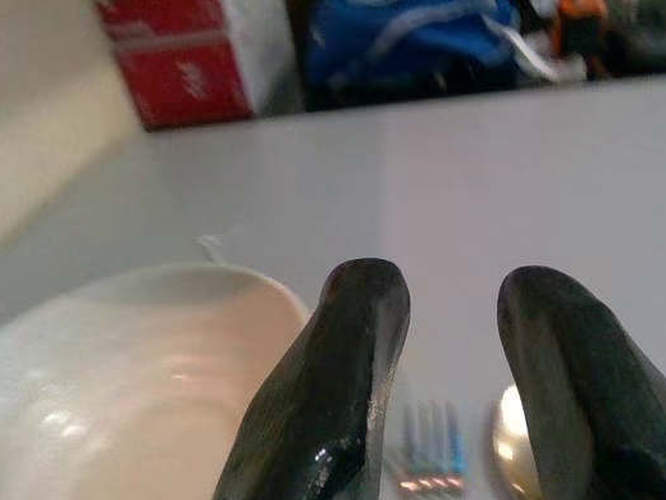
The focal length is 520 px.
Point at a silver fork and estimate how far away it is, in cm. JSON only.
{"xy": [434, 466], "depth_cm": 23.6}
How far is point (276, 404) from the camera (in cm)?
6.2
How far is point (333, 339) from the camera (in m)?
0.070
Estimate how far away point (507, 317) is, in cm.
10.1
